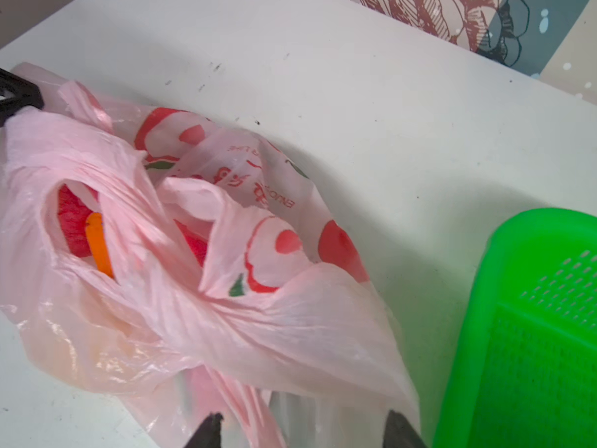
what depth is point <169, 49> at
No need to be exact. 44cm
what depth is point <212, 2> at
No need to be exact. 48cm
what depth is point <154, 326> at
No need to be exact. 14cm
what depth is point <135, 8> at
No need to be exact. 47cm
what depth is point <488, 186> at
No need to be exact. 36cm
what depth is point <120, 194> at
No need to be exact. 16cm
